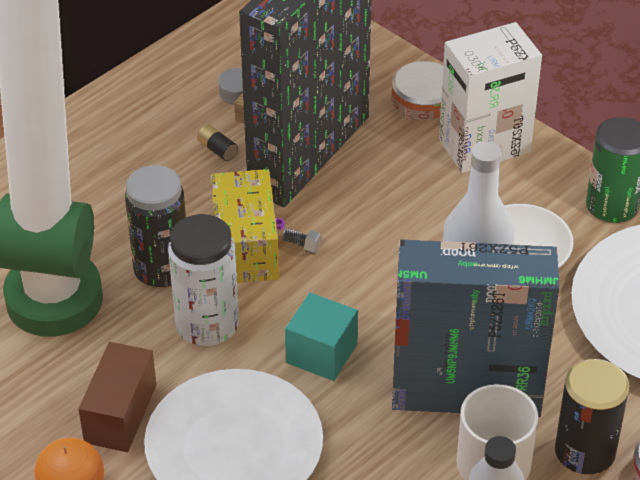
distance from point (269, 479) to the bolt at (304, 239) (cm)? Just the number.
35
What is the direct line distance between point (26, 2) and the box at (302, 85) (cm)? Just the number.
41
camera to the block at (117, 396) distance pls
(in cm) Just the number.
185
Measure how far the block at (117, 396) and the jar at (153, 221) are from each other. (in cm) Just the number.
22
